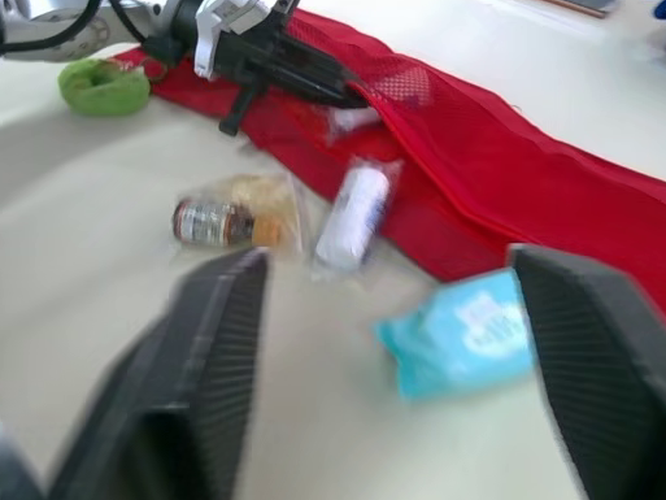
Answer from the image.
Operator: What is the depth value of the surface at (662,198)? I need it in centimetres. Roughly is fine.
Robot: 32 cm
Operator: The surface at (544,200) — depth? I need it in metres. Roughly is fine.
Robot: 0.31 m
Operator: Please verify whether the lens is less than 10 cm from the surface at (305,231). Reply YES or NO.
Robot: NO
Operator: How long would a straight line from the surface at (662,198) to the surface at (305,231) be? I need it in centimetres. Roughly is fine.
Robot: 23 cm
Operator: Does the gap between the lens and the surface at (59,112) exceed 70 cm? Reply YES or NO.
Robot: NO
